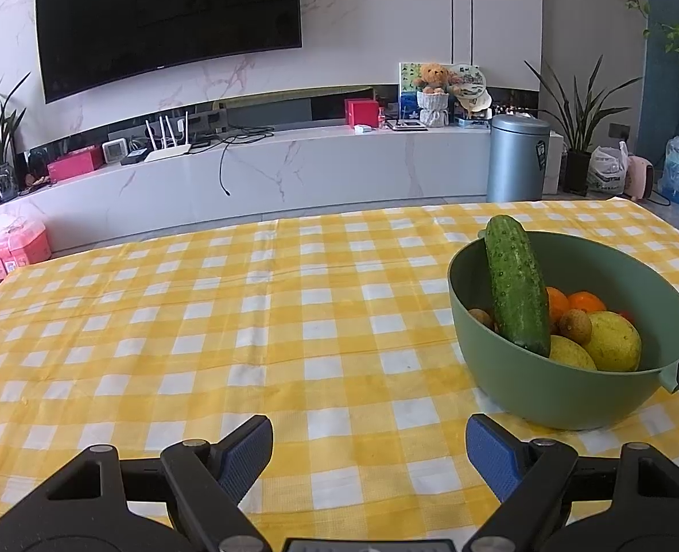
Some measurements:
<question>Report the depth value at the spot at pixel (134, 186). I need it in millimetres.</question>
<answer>1656 millimetres</answer>
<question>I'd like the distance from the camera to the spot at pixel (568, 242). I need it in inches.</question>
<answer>14.0 inches</answer>
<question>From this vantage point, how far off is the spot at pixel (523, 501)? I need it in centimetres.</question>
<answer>6.8 centimetres</answer>
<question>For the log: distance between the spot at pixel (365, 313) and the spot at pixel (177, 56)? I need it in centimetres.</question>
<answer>170.2 centimetres</answer>
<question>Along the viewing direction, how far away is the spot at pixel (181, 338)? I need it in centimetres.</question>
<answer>39.2 centimetres</answer>
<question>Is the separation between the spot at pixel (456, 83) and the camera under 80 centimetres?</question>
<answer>No</answer>
